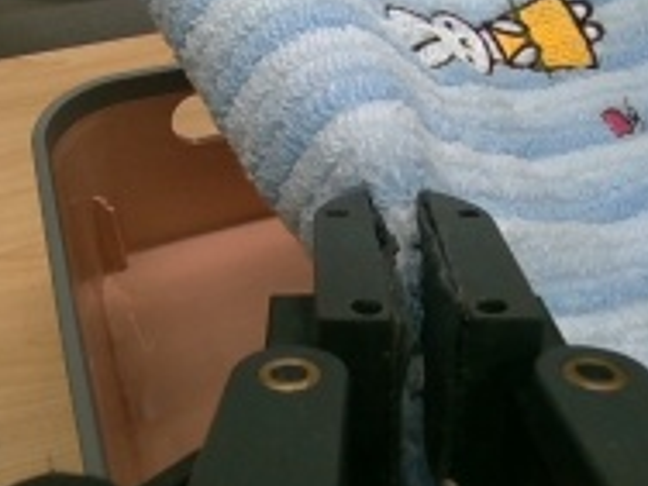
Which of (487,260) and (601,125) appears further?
(601,125)

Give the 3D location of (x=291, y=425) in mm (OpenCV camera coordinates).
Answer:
(-3, 15, 63)

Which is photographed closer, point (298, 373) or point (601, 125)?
point (298, 373)

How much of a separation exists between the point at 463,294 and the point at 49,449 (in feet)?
0.780

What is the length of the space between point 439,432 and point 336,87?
6.1 cm

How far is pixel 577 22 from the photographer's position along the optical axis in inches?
7.15

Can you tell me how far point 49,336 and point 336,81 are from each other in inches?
9.17

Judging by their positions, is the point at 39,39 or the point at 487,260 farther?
the point at 39,39

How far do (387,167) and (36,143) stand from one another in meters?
0.185

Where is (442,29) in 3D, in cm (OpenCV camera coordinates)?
(2.8, -5.1, 17.6)

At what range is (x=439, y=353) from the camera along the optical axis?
3.40 inches

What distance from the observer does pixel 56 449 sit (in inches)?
10.89

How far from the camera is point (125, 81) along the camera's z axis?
0.296 metres

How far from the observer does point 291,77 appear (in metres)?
0.126

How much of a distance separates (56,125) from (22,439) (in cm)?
11.8

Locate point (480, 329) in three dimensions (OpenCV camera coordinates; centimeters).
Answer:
(1.6, 0.9, 7.7)

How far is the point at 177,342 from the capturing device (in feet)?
1.016

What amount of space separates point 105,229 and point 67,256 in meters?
0.095

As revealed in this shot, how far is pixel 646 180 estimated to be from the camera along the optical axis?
0.169 metres

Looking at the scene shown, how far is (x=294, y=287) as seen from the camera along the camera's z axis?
0.334 m

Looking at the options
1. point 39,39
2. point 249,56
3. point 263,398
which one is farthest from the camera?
point 39,39

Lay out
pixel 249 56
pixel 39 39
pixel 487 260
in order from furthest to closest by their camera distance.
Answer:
pixel 39 39
pixel 249 56
pixel 487 260

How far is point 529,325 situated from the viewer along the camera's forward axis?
77 mm
